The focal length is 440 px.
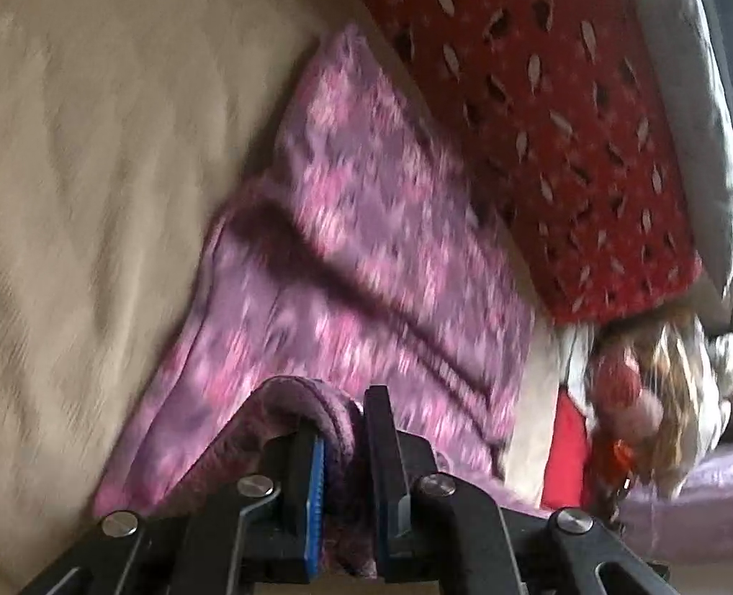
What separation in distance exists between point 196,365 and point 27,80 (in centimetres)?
14.5

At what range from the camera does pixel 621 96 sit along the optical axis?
1.439ft

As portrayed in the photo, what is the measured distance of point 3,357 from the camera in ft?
0.37

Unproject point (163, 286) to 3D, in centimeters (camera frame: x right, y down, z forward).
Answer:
(-8.6, -0.4, 17.6)

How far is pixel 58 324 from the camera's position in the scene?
0.13 m

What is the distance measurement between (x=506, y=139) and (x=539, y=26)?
6.37 inches

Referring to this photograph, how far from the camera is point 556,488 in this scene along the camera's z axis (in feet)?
2.70

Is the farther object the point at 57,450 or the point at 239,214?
the point at 239,214

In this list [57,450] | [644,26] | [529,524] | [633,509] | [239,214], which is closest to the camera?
[529,524]

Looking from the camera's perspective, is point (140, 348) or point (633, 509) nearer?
point (140, 348)

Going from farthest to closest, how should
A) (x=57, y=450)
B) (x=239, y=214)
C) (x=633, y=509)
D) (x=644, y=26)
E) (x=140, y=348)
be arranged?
(x=633, y=509), (x=644, y=26), (x=239, y=214), (x=140, y=348), (x=57, y=450)

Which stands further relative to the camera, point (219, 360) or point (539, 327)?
point (539, 327)

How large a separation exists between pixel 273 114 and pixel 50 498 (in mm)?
235

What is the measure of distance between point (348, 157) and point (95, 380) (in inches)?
7.89

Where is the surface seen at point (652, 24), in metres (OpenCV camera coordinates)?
(0.326, -0.301, 0.351)

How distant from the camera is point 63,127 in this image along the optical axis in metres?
0.14

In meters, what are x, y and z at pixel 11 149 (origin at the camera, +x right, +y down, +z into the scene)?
(-0.132, -0.055, 0.120)

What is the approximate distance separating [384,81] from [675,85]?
377 mm

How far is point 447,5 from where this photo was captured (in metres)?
0.41

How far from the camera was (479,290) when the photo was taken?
422 mm

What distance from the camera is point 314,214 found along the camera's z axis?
9.38 inches

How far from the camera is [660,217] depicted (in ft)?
1.84

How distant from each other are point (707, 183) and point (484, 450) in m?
0.47
